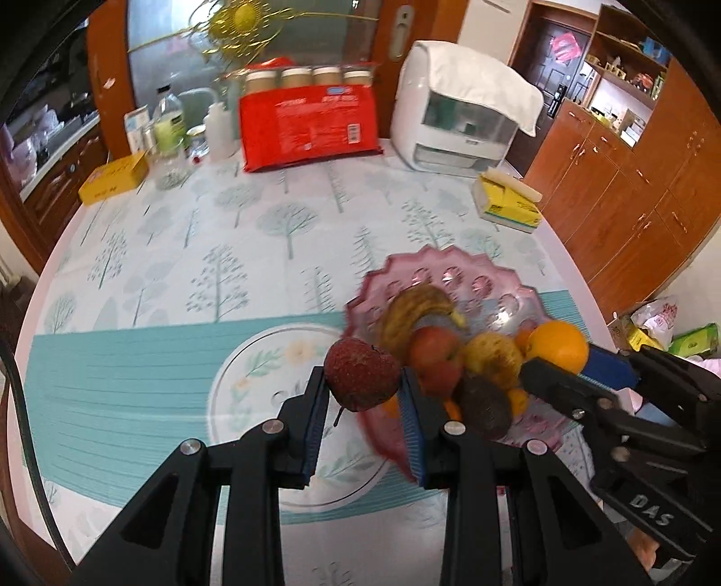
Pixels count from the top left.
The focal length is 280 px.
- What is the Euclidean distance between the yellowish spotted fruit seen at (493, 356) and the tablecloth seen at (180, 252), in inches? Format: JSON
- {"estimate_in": 16.9}
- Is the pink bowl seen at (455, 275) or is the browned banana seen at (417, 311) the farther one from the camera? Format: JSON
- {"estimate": "pink bowl"}
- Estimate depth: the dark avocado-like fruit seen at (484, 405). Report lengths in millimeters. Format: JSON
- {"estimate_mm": 222}
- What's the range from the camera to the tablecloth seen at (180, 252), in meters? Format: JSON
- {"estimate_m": 0.343}
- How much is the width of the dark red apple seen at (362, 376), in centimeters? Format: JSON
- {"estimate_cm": 3.1}
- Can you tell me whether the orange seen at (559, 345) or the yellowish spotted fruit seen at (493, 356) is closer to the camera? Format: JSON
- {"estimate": "orange"}
